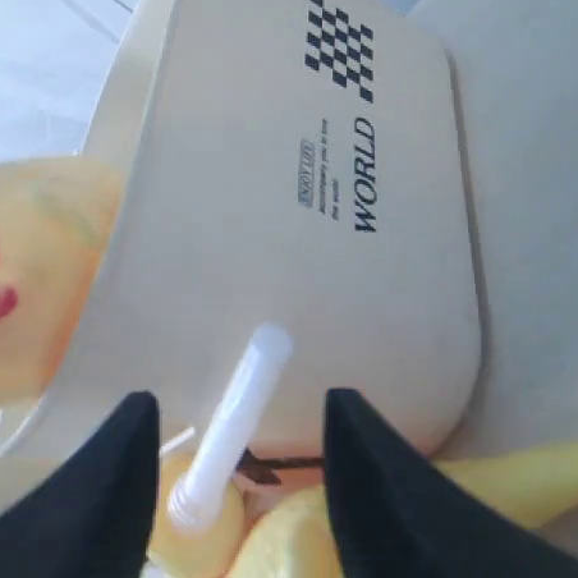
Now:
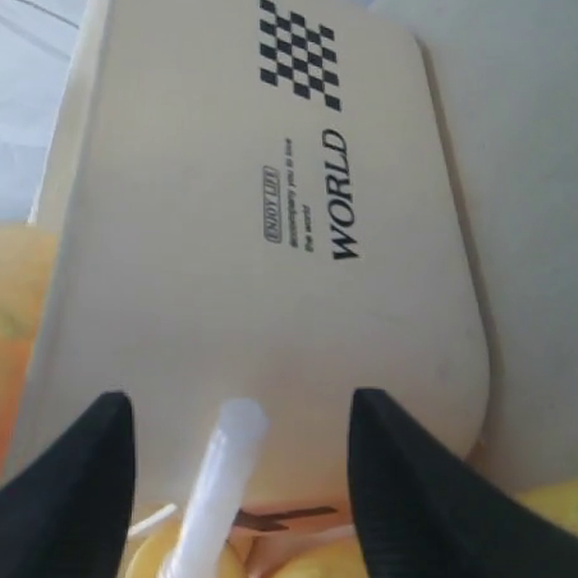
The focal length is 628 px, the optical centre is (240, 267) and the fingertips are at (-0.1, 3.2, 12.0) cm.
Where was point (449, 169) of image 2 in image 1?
[463, 172]
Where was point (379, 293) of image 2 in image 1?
[390, 266]
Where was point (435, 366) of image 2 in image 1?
[433, 337]
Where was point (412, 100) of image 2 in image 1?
[437, 106]
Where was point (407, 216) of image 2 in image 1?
[422, 205]
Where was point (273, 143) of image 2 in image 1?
[311, 121]
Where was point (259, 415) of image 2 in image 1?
[286, 339]
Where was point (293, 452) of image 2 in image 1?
[303, 392]
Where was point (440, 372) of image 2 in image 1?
[437, 345]
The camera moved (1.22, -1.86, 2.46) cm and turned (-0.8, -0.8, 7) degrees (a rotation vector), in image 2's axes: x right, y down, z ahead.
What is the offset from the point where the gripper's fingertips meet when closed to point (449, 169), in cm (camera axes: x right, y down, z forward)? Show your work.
Same point in image 1: (463, 172)
Lens distortion: small
Corrected for the turn = (463, 172) rotated by (0.8, 0.8, -7) degrees = (460, 135)
Disparity in y = 135 - 169 = -34 px
Pixels from centre = 135 - 267 = -132 px
Depth = (focal length * move down - pixels from centre * move ahead) / disparity = (628 * (-1.86) - (-132) * 2.46) / (-34) = (-1168.08 - (-324.72)) / (-34) = -843.36 / (-34) = 24.8 cm
Right of the camera = (x - centre x) * depth / focal length = (449 - 240) * 24.8 / 628 = 8.3 cm
Down from the camera = (y - centre y) * depth / focal length = (169 - 267) * 24.8 / 628 = -3.9 cm
Offset = (right, down, depth) - fingertips = (8.3, -3.9, 24.8) - (-0.1, 3.2, 12.0) = (8.4, -7.1, 12.8) cm
Between the fingers? no
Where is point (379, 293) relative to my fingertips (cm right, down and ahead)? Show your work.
Same point in image 1: (390, 266)
Lens distortion: small
Corrected for the turn = (390, 266) rotated by (0.8, 0.8, -7) degrees = (398, 238)
Disparity in y = 238 - 293 = -55 px
Pixels from centre = 238 - 267 = -29 px
Depth = (focal length * move down - pixels from centre * move ahead) / disparity = (628 * (-1.86) - (-29) * 2.46) / (-55) = (-1168.08 - (-71.34)) / (-55) = -1096.74 / (-55) = 19.9 cm
Right of the camera = (x - centre x) * depth / focal length = (379 - 240) * 19.9 / 628 = 4.4 cm
Down from the camera = (y - centre y) * depth / focal length = (293 - 267) * 19.9 / 628 = 0.8 cm
Offset = (right, down, depth) - fingertips = (4.4, 0.8, 19.9) - (-0.1, 3.2, 12.0) = (4.5, -2.4, 7.9) cm
Between the fingers? no
